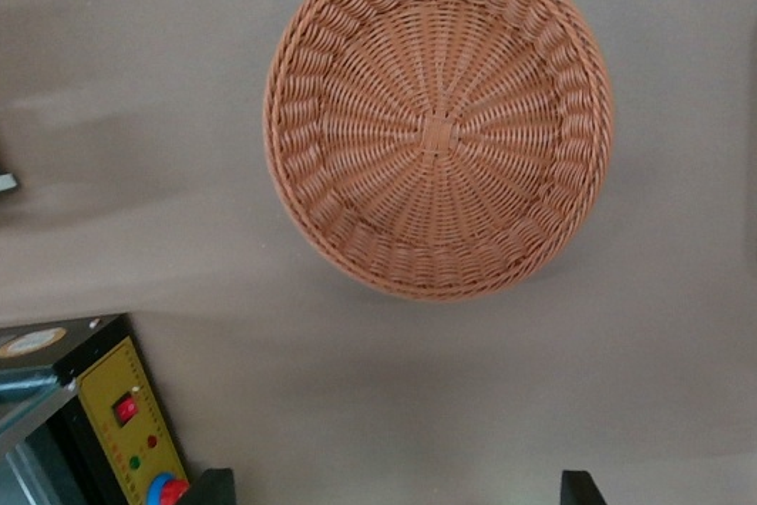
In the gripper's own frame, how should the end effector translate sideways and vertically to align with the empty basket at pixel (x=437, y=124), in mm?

In the gripper's own frame, pointing the fingers straight at the empty basket at pixel (x=437, y=124) calls for a shift of 9 millimeters to the right and 154 millimeters up.

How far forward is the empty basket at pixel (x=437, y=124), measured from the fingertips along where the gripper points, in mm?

Moving straight along its axis, the tool tip reaches the level of the empty basket at pixel (x=437, y=124) after 362 millimeters.

